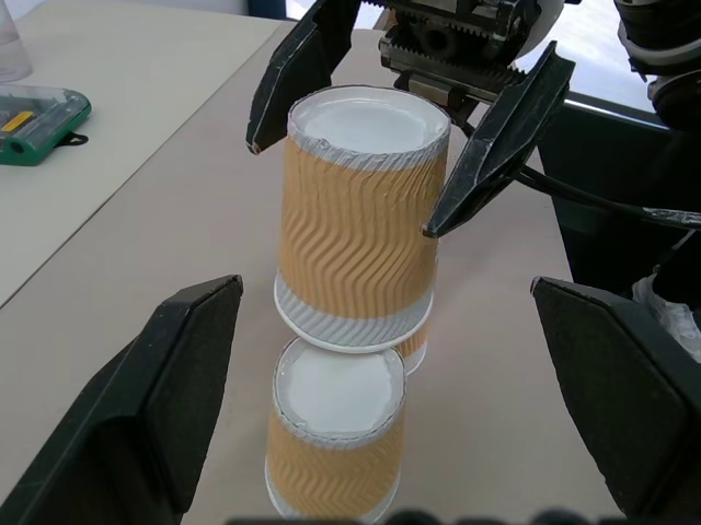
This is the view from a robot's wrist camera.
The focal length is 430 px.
Assess if pixel (393, 164) is at a larger distance from the camera than pixel (343, 444). Answer in JSON.
Answer:
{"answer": false}
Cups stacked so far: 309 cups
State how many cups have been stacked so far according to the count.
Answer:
309 cups
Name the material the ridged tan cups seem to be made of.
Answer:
Paper or thin cardboard
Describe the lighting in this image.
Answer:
The scene is evenly lit with soft light, and there's a bright patch at the top right.
For the log: distance between pixel (292, 57) and pixel (393, 164)? [millimetres] Answer in JSON.
Answer:
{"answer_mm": 64}
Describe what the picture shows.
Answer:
A black robotic gripper holds an upside-down tan and white ridged cup above other similar cups on a pale table, with another gripper's dark jaws in the foreground.
How long would a straight line from pixel (284, 365) to the top cup near (363, 219) be? [millimetres] Answer in JSON.
Answer:
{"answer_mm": 75}
